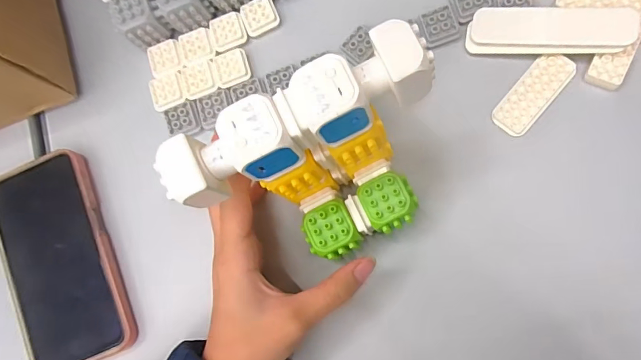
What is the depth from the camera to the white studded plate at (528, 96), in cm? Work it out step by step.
Edges: (565, 56), (501, 130)
Actual size across the view ≈ 7.0 cm
Size in the image = √((565 − 501)² + (130 − 56)²) = 98 px
Focal length ≈ 410 px
Distance = focal length × actual size ÷ size in the image = 410 × 7.0 ÷ 98 = 29.3 cm
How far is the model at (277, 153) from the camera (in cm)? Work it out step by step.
Edges: (167, 197), (432, 52)
Actual size across the view ≈ 16.9 cm
Size in the image = √((432 − 167)² + (197 − 52)²) = 302 px
Distance = focal length × actual size ÷ size in the image = 410 × 16.9 ÷ 302 = 22.9 cm
